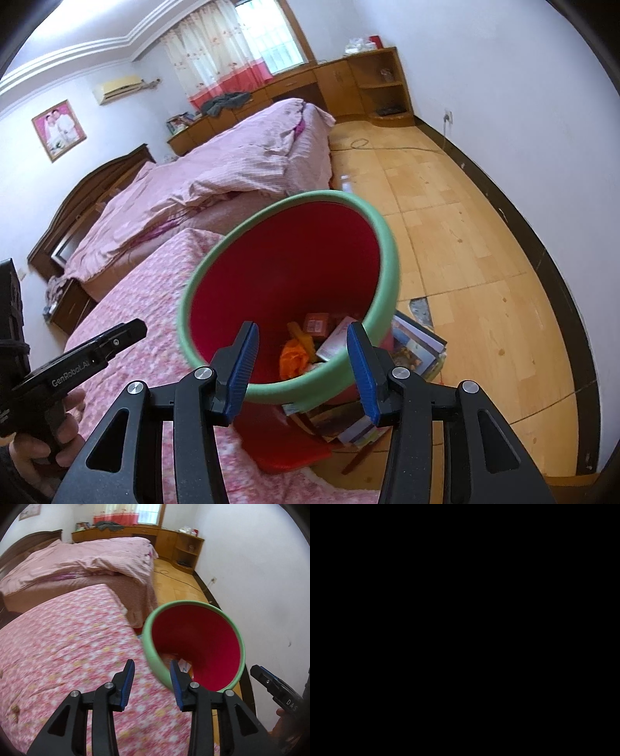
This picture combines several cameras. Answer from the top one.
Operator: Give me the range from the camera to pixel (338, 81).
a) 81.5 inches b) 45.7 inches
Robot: a
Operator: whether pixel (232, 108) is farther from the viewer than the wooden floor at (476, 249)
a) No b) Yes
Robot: b
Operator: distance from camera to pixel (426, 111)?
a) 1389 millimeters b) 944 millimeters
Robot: a
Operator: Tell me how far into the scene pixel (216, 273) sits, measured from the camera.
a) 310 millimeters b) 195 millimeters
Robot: a
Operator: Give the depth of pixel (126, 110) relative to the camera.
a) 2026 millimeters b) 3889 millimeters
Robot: a
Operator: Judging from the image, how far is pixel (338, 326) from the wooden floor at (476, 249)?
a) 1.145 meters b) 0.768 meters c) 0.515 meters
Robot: b
